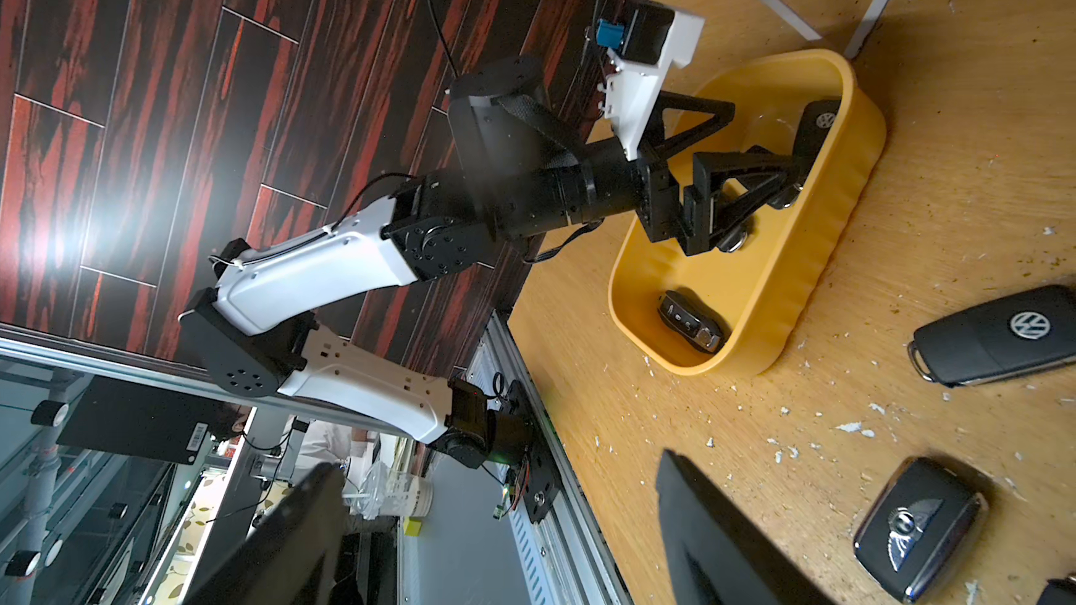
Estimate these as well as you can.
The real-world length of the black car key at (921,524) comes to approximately 7 cm.
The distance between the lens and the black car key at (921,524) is 21 cm.
